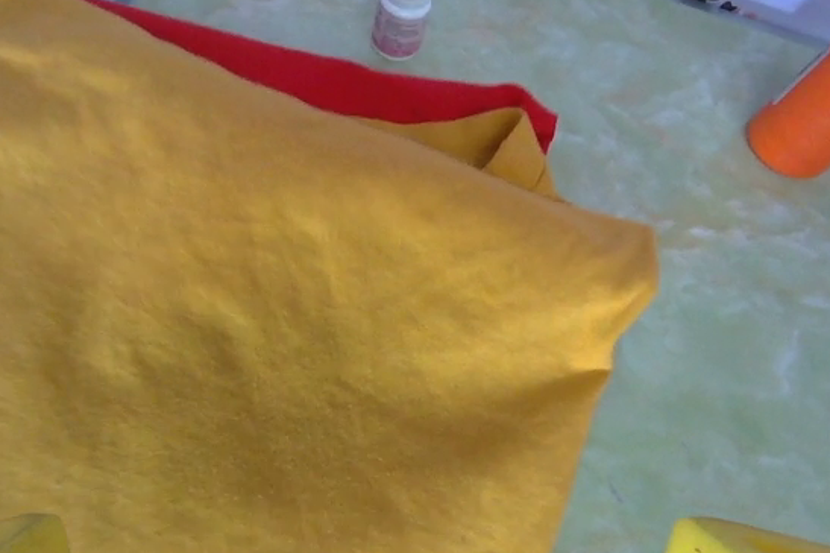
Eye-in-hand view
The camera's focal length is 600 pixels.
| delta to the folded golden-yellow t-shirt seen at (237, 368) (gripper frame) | left 3.6 centimetres, down 2.0 centimetres, forward 7.0 centimetres |
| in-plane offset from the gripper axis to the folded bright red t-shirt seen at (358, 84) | left 0.4 centimetres, up 4.2 centimetres |
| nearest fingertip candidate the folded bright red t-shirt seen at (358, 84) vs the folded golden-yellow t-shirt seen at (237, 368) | the folded golden-yellow t-shirt |
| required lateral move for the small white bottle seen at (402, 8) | right |
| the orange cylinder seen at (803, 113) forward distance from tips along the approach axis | 27.8 centimetres |
